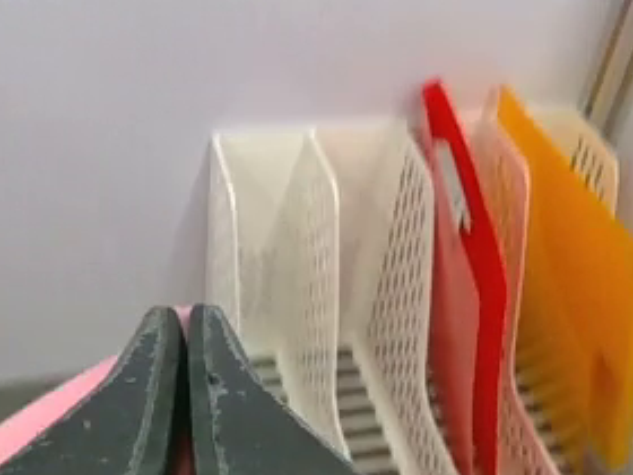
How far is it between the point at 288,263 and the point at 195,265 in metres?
0.086

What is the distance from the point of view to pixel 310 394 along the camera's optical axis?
0.826 metres

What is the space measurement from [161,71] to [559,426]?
1.499 feet

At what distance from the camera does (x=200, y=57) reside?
0.664m

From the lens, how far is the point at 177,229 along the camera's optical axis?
77.4cm

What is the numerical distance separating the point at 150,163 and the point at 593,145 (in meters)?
0.363

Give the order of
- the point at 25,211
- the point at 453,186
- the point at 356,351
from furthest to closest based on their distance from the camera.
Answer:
the point at 356,351 → the point at 25,211 → the point at 453,186

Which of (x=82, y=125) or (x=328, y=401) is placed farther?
(x=328, y=401)

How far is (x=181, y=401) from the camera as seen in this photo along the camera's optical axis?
0.104 metres

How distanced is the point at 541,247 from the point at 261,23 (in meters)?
0.286

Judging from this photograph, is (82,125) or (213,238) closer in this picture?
(82,125)

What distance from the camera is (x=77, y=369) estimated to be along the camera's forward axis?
2.810 feet

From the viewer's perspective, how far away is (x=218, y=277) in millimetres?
783

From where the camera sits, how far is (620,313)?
0.637 meters

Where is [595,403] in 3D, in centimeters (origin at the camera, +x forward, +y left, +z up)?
(71.9, -21.3, -12.7)

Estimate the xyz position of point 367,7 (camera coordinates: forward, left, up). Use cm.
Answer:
(67.7, -3.8, 17.5)

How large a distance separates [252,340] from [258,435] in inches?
31.88

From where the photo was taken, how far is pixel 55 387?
850 millimetres

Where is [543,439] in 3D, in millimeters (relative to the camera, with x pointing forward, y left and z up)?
(808, -195, -176)

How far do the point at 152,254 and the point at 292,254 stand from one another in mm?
127

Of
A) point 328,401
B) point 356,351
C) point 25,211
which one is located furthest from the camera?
point 356,351

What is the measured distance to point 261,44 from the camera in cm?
67.2
